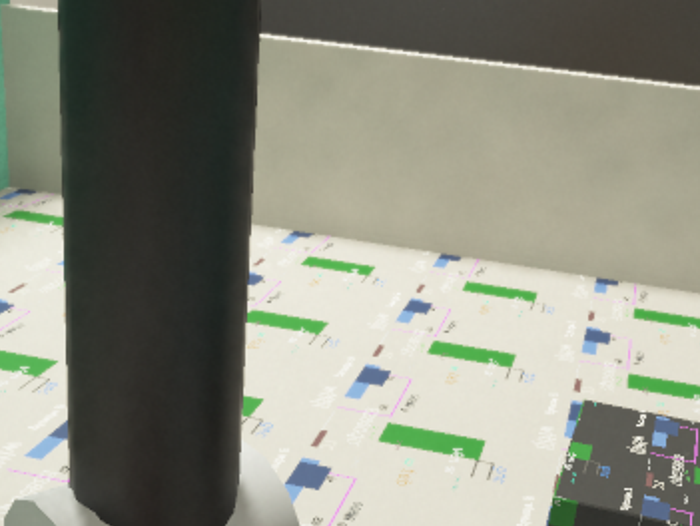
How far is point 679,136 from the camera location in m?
1.149

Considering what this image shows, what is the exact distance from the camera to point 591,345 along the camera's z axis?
102.3 cm

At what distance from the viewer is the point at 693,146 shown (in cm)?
114.8

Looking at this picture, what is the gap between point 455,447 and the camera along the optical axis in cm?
81.1

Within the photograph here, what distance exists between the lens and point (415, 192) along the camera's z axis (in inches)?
49.13
